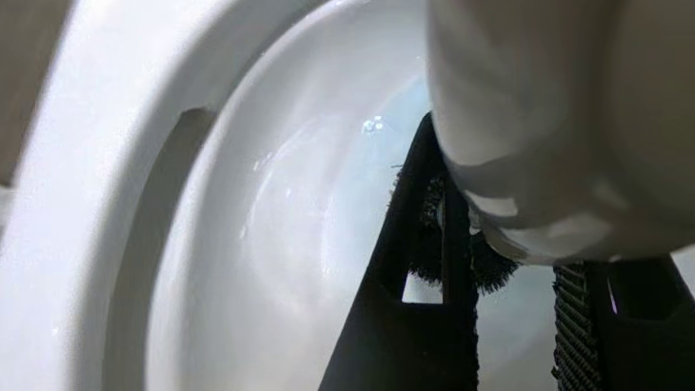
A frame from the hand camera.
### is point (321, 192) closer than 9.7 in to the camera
No.

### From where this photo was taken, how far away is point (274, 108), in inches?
Point (274, 108) sits about 14.1 in away.

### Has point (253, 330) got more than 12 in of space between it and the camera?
Yes.

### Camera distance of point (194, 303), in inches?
Depth: 14.0 in.

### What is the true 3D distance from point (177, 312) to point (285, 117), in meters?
approx 0.122 m

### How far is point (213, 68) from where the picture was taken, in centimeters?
It's about 29.2 cm away.

